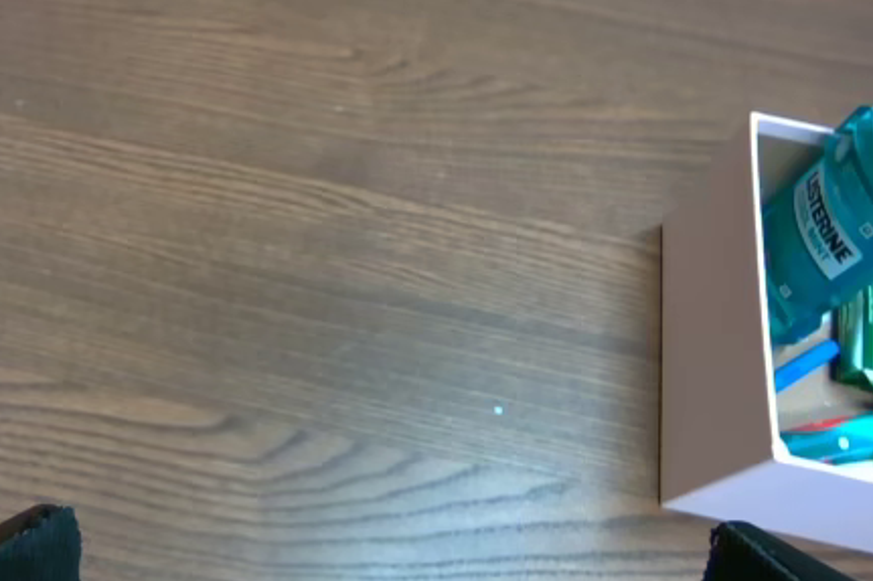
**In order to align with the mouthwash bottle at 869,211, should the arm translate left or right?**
right

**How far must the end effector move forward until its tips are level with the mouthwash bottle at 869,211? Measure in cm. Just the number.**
20.5

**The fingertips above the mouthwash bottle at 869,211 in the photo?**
no

